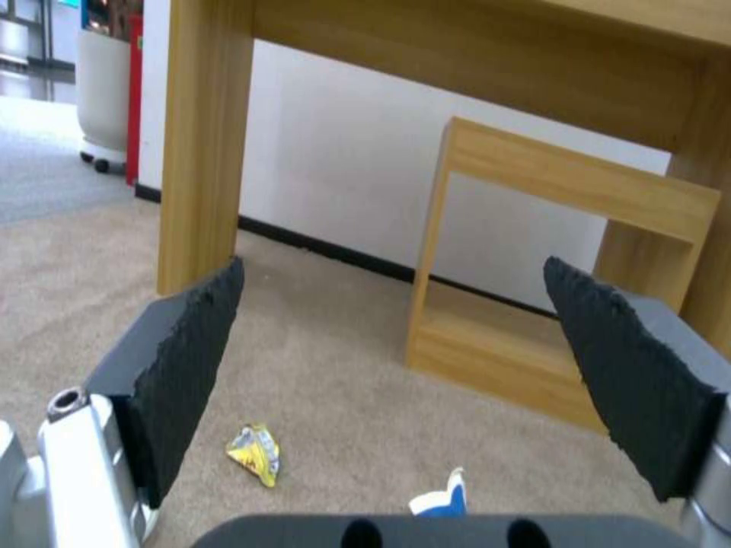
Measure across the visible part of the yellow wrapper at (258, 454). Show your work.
True size ~ 5.7 cm
Edge pixels: (247, 470), (272, 437)
Size in the image = sqrt((272 - 247)**2 + (470 - 437)**2) = 41 px
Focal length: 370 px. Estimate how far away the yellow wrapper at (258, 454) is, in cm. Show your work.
Distance = focal length * true size / size in the image = 370 * 5.7 / 41 = 51.4 cm
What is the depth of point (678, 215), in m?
0.717
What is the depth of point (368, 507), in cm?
53.2
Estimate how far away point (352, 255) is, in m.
1.438
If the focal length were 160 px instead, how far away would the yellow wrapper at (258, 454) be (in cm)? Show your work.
Distance = focal length * true size / size in the image = 160 * 5.7 / 41 = 22.2 cm
